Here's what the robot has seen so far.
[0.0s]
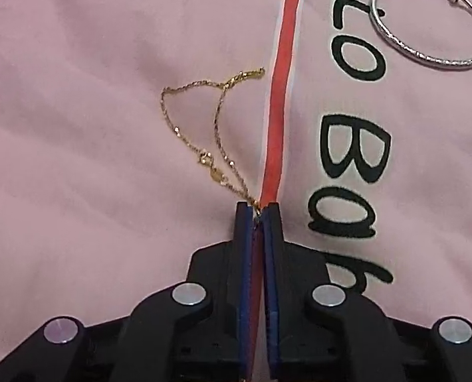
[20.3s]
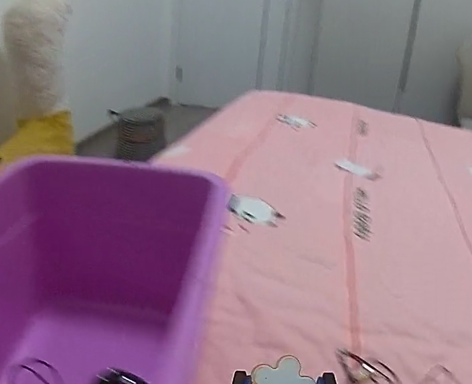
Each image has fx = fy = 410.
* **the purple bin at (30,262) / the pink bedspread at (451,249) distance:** 68 centimeters
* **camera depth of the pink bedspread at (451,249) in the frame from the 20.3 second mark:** 67 centimeters
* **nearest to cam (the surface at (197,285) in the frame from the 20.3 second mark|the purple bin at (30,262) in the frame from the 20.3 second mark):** The surface at (197,285) in the frame from the 20.3 second mark
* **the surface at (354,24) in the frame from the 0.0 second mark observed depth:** 14 centimeters
